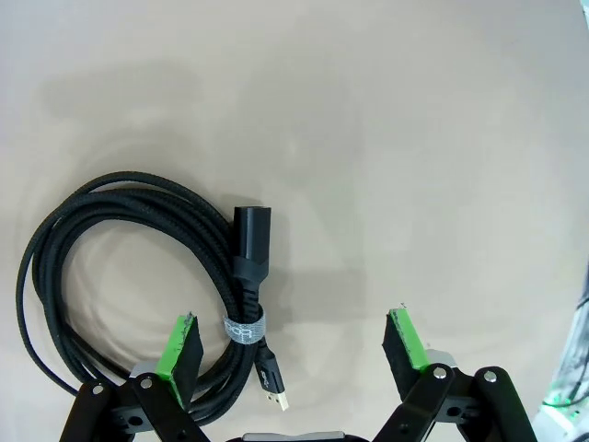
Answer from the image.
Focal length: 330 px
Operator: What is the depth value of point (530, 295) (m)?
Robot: 0.181 m
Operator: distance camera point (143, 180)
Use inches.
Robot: 5.5 in
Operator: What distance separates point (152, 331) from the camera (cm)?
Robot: 16.3 cm
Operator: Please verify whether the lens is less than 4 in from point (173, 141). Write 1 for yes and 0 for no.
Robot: 0
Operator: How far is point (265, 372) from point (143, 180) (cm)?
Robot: 11.0 cm
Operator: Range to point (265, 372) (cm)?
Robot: 15.7 cm
